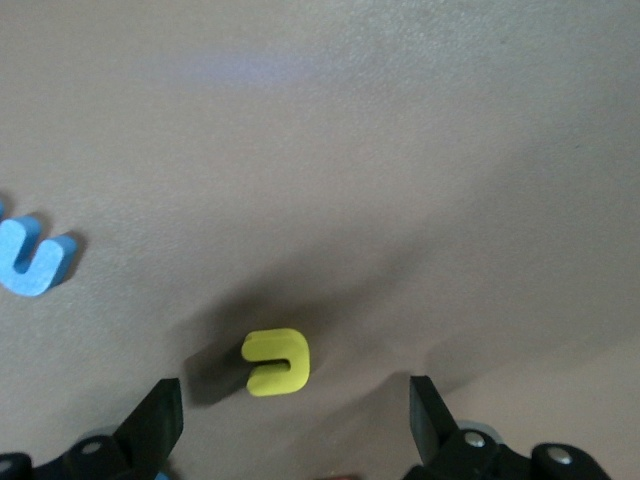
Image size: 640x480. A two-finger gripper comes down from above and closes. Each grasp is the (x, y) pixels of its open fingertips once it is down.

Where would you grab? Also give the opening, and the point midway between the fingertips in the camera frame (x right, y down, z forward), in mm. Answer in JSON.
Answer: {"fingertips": [[217, 362], [338, 353]], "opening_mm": 46, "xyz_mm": [-17, 44, 147]}

